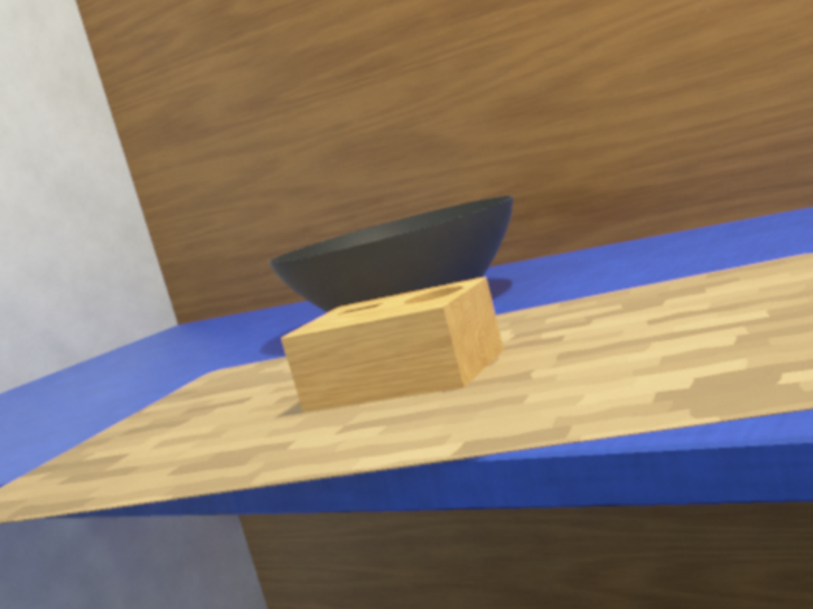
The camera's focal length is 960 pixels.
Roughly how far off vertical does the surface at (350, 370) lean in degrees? 0 degrees
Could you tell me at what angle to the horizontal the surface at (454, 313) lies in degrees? 90 degrees
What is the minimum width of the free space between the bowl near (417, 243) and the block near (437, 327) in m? 0.128 m
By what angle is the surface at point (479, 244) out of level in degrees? 55 degrees
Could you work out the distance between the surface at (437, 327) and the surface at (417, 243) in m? 0.256 m
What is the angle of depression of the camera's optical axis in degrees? 8 degrees
